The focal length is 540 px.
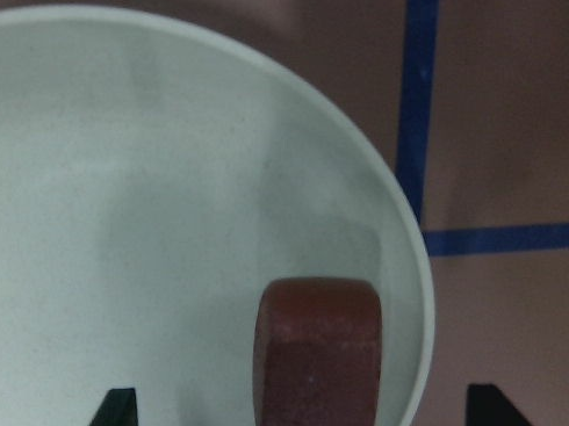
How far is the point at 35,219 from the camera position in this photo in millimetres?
164

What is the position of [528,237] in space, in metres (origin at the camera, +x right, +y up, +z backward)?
(0.085, -0.008, -0.192)

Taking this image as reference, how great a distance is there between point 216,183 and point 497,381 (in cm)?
13.5

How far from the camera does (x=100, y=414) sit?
0.419 ft

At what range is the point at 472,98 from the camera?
0.171m

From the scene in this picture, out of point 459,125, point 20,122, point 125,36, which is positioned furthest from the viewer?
point 459,125

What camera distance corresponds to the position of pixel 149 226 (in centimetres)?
16.9

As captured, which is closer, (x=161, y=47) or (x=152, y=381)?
(x=161, y=47)

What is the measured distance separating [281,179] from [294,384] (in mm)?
61

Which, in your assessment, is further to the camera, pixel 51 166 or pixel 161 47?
pixel 51 166

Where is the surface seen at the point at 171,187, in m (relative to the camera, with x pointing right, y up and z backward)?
(-0.035, 0.008, -0.166)

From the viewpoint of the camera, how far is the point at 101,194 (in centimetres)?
16.4

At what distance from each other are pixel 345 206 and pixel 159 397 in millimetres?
97

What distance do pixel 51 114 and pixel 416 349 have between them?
0.435 ft

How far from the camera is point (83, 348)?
0.596ft

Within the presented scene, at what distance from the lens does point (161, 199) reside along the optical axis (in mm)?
167

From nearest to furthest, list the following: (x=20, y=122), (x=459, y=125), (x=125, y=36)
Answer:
(x=125, y=36) < (x=20, y=122) < (x=459, y=125)

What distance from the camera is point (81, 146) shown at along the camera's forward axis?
15.8 centimetres

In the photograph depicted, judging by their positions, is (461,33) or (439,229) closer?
(461,33)

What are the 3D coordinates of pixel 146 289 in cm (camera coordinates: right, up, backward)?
(-4.6, -2.6, -17.7)

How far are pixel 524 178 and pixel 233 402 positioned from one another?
128mm

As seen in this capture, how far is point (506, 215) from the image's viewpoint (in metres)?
0.188

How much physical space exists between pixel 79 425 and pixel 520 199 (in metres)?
0.174
